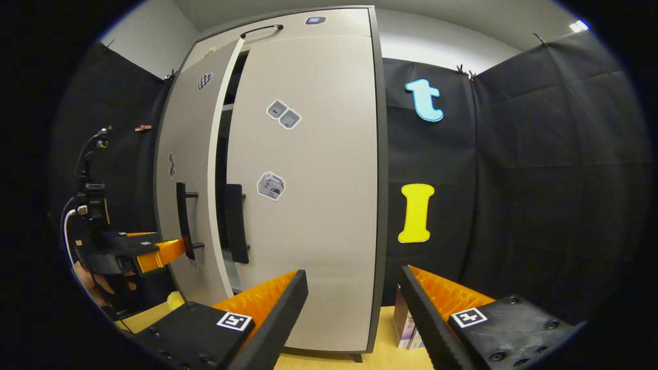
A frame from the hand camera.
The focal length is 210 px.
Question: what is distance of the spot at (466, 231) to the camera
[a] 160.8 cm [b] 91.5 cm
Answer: [b] 91.5 cm

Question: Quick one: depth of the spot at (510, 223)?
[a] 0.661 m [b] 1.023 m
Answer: [a] 0.661 m

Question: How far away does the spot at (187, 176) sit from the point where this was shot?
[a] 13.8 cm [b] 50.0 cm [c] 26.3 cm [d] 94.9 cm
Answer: [c] 26.3 cm

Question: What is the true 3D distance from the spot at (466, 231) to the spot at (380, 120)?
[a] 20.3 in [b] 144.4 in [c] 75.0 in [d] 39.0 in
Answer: [d] 39.0 in

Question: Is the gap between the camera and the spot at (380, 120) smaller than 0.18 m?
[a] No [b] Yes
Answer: [a] No

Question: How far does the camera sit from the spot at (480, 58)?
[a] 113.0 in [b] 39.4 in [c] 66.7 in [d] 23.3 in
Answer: [b] 39.4 in

